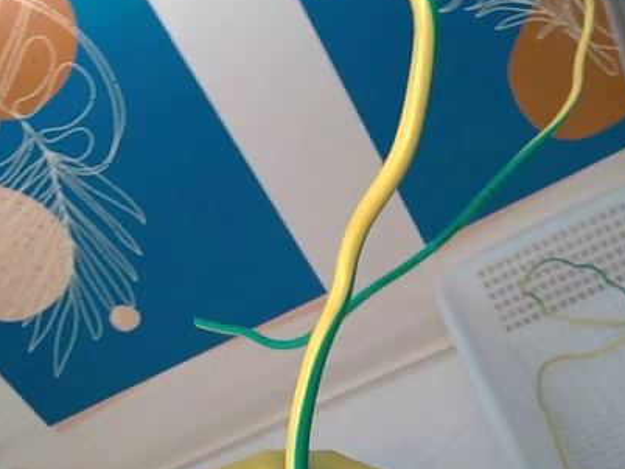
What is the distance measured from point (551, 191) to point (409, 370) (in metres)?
0.260

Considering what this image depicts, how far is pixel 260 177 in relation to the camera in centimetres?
65.0

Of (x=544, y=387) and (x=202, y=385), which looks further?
(x=202, y=385)

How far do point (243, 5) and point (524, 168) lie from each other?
1.094 ft

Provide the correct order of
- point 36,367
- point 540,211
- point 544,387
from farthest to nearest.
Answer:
1. point 36,367
2. point 540,211
3. point 544,387

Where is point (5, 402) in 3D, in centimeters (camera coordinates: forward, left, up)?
(76.0, 39.5, -21.7)

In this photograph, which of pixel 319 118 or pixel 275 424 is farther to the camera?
pixel 275 424

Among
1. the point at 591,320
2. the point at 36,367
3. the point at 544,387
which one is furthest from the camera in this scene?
the point at 36,367

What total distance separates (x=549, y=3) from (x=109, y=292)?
551 mm

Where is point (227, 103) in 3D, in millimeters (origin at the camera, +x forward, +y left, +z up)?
(617, 85, 131)

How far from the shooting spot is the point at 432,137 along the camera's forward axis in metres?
0.638

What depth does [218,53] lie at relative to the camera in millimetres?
597

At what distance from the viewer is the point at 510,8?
0.591 meters

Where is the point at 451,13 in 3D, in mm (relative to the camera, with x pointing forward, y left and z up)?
(590, -131, 209)

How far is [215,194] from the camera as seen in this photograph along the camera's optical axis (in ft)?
2.151

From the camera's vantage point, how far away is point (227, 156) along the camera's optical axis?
0.638m

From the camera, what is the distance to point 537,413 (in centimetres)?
56.1

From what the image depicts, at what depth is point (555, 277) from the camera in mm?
652

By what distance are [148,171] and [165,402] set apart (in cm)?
30.9

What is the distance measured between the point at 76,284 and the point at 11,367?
0.154 meters

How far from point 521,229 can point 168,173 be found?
389 mm

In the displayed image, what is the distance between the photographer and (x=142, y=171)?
25.30 inches

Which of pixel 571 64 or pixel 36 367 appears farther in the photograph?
pixel 36 367
